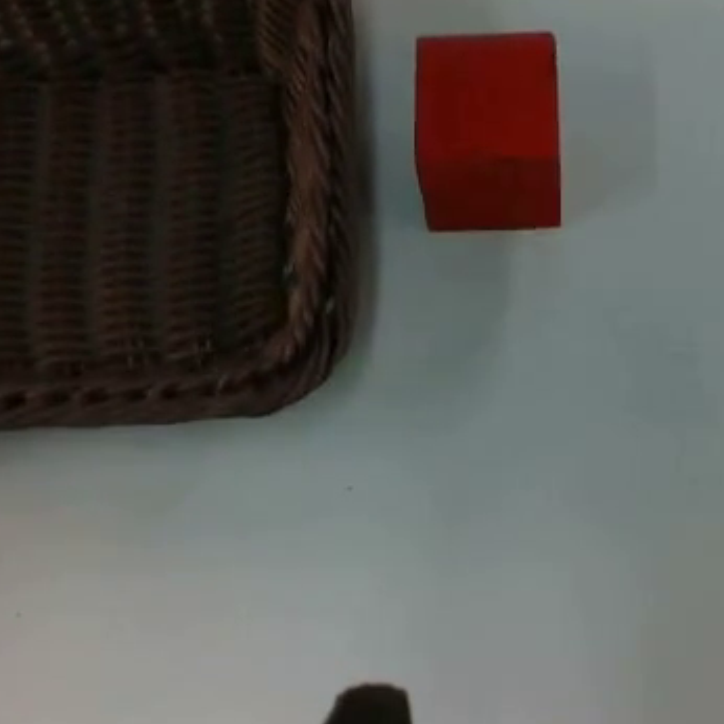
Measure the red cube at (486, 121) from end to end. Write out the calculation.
Real span ~ 6.5 cm
Opposite edges: (484, 37), (490, 229)
Apparent span = sqrt((490 - 484)**2 + (229 - 37)**2) = 192 px
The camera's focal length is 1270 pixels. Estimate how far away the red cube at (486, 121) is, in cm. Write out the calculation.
Depth = focal length * real span / apparent span = 1270 * 6.5 / 192 = 43.0 cm
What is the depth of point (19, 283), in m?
0.450
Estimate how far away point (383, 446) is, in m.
0.429
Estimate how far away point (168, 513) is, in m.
0.427
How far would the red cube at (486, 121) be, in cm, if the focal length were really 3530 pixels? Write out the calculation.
Depth = focal length * real span / apparent span = 3530 * 6.5 / 192 = 119.5 cm
